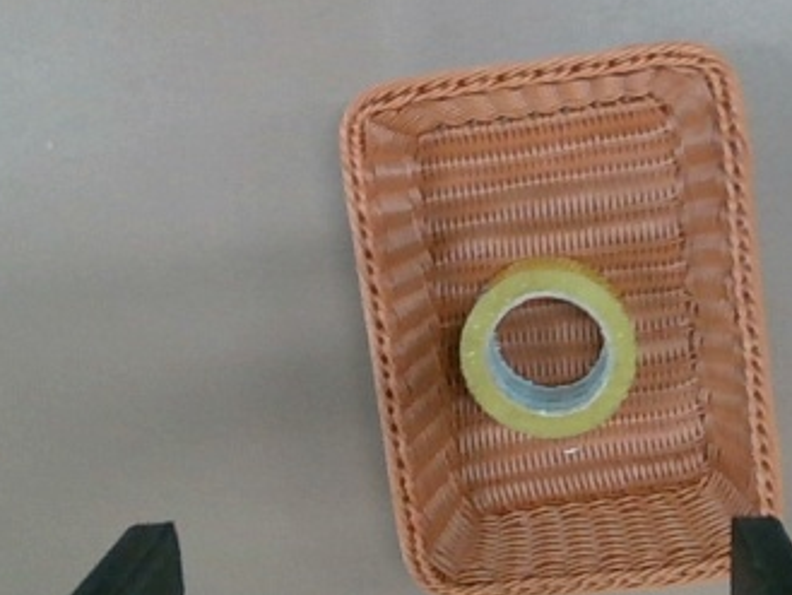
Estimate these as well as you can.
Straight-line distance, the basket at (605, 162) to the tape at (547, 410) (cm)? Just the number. 16.6
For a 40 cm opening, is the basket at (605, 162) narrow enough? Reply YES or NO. YES
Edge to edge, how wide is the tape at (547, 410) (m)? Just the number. 0.112
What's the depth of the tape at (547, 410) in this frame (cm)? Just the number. 60.9
